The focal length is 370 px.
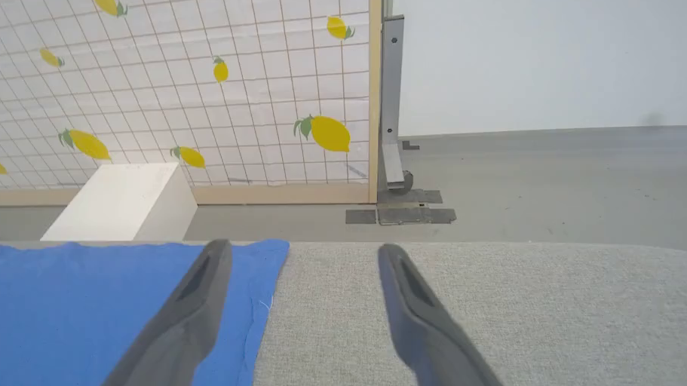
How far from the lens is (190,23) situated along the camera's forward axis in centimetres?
66.5

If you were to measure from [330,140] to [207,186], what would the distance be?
34.0 cm

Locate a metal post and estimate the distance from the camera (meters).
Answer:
[392, 99], 0.927 meters

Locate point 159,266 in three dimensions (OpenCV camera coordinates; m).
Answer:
(-0.179, 0.072, 0.342)

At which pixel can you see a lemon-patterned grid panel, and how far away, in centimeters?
[146, 61], 70.9 centimeters

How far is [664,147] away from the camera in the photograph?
0.999m

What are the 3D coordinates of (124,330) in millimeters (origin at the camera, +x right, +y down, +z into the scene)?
(-180, 114, 281)

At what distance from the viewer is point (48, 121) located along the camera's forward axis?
2.616 ft

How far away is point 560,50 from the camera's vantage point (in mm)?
878

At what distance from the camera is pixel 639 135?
3.277 ft

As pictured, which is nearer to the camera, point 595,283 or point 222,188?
point 595,283

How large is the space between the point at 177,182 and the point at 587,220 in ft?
2.939

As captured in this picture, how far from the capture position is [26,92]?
75.0 centimetres

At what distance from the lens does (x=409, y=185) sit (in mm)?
902

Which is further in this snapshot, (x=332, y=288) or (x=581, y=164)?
(x=581, y=164)

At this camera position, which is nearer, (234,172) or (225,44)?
(225,44)

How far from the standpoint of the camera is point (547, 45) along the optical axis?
872mm

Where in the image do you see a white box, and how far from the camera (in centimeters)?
(125,203), 76.0 centimeters

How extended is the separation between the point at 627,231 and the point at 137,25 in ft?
3.358

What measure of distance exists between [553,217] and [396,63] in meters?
0.468
